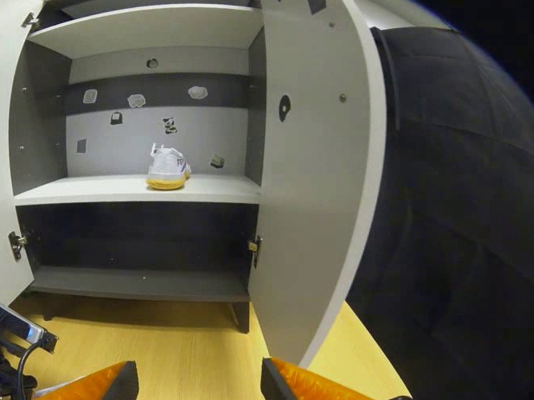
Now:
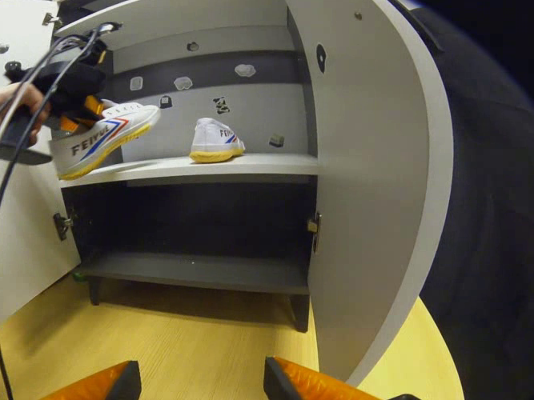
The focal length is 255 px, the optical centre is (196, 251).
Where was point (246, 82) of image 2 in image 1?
[197, 104]
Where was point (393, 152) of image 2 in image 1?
[334, 213]
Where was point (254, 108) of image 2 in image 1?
[200, 130]
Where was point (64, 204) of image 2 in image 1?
[18, 222]
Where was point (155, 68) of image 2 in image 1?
[111, 82]
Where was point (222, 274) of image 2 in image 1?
[172, 287]
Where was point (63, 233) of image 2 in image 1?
[18, 251]
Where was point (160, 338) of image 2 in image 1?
[118, 345]
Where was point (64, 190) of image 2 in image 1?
[18, 208]
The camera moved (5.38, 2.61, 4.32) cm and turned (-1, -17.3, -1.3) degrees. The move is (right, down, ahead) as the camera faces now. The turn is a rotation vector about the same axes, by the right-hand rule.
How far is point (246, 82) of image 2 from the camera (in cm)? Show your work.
In image 1: (197, 104)
Lens distortion: too large to triangulate
Depth by eye ≈ 46.7 cm
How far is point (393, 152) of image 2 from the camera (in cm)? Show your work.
In image 1: (334, 213)
Lens distortion: too large to triangulate
Depth by eye ≈ 9.5 cm
